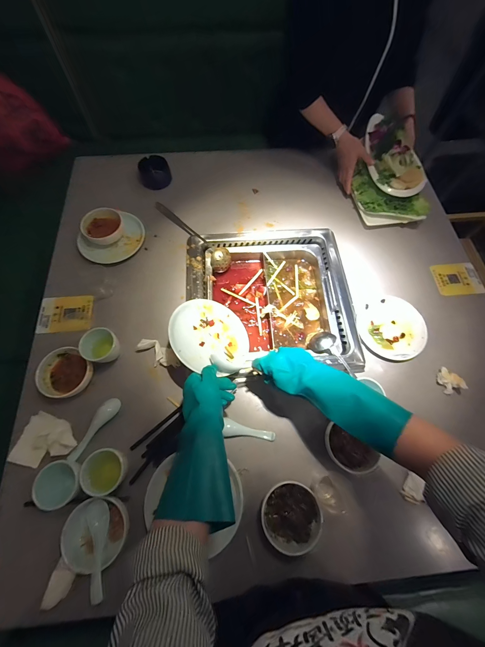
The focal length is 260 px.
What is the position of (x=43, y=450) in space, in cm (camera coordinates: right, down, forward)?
(-40.5, 25.8, 52.2)

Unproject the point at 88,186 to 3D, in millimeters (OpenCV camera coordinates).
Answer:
(-476, -423, 793)

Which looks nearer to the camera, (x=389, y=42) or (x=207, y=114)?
(x=389, y=42)

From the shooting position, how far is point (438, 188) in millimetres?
1817

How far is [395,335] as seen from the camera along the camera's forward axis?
643 millimetres

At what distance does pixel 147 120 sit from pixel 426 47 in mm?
1580

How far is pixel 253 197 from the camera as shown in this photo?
32.48 inches

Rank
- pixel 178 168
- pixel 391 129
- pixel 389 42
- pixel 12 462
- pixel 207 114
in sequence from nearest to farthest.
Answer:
1. pixel 12 462
2. pixel 389 42
3. pixel 391 129
4. pixel 178 168
5. pixel 207 114

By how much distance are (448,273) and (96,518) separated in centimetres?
102.4

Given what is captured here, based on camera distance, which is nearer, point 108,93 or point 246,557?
point 246,557

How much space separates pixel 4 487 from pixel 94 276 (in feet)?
1.62

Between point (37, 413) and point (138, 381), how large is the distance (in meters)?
0.22

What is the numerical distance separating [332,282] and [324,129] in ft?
1.52

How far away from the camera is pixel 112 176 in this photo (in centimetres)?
82.5

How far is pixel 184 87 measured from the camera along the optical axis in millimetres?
1453

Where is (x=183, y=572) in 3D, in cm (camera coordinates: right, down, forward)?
(-6.6, 27.6, 28.4)

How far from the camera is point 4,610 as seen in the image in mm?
445

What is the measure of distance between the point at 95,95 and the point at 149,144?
323mm

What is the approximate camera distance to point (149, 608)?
0.820 feet

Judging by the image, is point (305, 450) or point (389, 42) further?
point (389, 42)

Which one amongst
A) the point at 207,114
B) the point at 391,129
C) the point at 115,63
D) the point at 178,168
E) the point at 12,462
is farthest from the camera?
the point at 207,114

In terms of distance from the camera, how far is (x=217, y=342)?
0.57 meters

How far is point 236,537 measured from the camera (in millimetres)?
487
